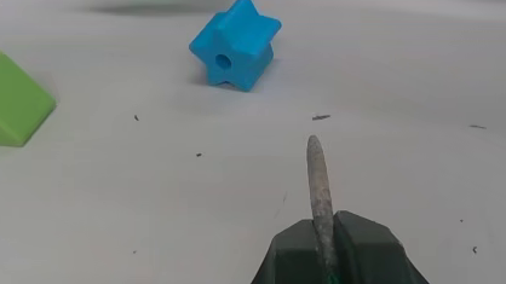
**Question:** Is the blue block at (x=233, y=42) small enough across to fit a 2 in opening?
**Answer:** yes

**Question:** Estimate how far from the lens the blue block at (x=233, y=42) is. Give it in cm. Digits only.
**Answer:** 19.4

